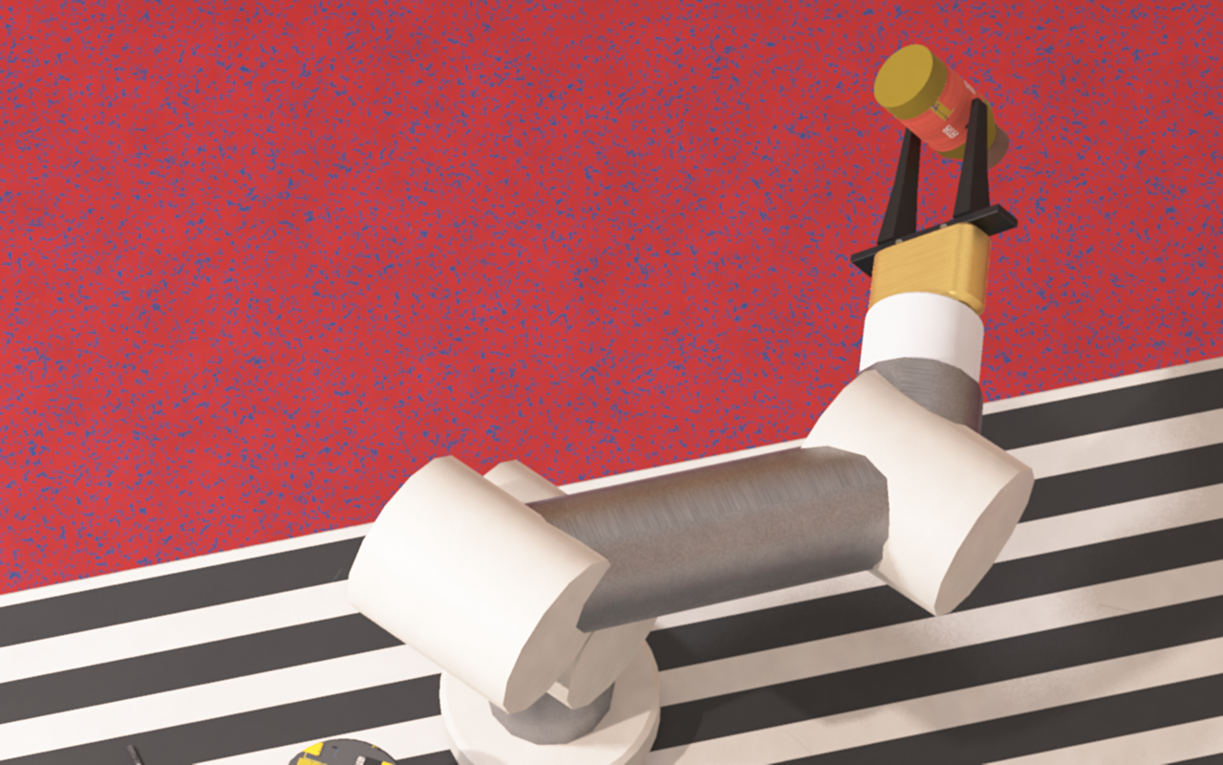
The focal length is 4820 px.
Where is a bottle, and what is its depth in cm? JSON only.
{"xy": [934, 103], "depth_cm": 296.9}
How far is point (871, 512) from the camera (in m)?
2.804
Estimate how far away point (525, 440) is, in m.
4.048
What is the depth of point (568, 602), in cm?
270.5
